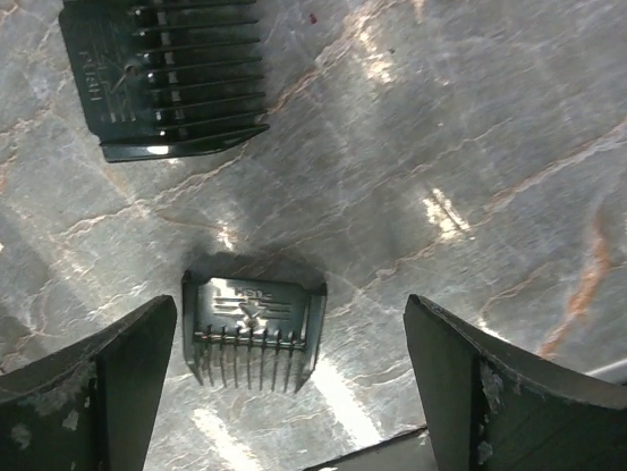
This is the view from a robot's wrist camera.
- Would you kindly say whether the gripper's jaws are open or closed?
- The gripper's jaws are open, with a wide gap between them.
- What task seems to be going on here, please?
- Picking up a dark comb attachment
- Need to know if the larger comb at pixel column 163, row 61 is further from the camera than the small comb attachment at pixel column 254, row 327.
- No
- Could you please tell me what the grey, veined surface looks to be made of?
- Polished marble or similar stone
